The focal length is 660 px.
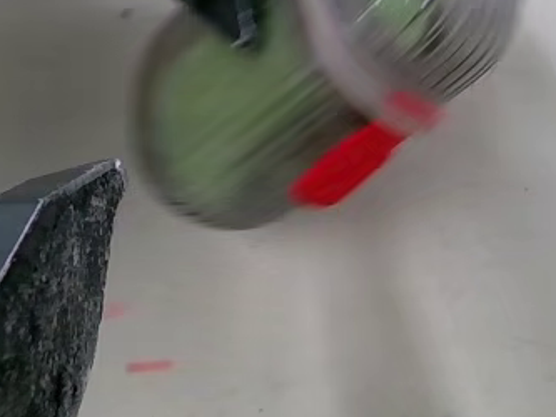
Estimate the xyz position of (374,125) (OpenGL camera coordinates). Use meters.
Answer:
(0.020, 0.018, -0.137)

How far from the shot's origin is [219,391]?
0.170 metres

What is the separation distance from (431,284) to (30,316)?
142mm

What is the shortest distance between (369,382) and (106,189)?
10.4 centimetres

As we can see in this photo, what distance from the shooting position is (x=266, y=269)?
0.193 meters

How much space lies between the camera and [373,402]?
0.171m

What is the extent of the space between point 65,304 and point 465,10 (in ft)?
0.310

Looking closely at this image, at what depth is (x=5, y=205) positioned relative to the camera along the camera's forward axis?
0.075 meters

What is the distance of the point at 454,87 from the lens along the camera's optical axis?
0.138 meters

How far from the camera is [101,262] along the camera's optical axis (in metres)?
0.094

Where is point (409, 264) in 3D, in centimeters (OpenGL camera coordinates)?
(3.9, -1.6, -19.7)

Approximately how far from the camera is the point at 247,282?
0.190m

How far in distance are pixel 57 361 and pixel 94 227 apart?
20 mm

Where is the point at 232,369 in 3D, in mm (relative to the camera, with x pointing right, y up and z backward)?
(-12, -41, -173)

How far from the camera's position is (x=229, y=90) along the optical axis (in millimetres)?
151

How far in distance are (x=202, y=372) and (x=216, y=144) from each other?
0.060m

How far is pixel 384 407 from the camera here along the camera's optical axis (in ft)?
0.559

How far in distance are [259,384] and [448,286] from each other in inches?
2.47
